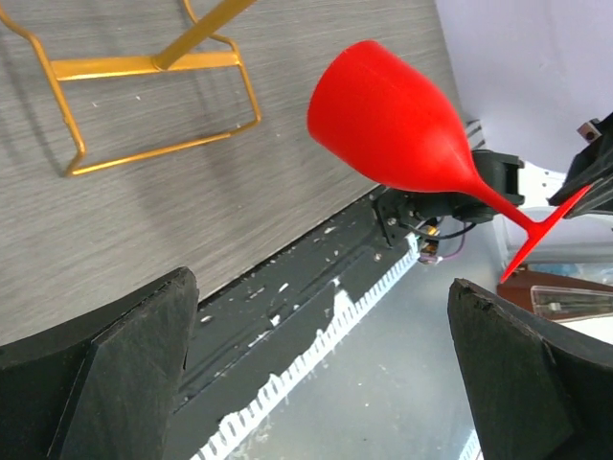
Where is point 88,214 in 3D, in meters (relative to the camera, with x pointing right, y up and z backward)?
(-0.157, 0.011, -0.309)

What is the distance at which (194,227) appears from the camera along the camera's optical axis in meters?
0.37

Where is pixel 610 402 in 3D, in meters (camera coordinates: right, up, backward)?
(0.046, -0.026, -0.059)

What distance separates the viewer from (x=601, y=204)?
25.1cm

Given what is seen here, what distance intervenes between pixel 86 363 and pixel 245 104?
364 mm

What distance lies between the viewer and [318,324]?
17.96 inches

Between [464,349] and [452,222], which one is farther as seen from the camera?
[452,222]

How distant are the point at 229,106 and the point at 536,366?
369mm

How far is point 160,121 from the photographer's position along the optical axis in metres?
0.35

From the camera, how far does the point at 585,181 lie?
22.8 cm

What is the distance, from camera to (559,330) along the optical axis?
88 millimetres

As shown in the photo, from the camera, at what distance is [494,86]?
0.74m

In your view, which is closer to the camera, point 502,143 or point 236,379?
point 236,379

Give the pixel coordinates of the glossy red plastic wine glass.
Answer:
[386,125]

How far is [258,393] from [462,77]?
2.210ft

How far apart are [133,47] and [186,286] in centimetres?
28.1

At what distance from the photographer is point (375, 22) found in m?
0.58

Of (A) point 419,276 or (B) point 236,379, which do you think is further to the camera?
(A) point 419,276
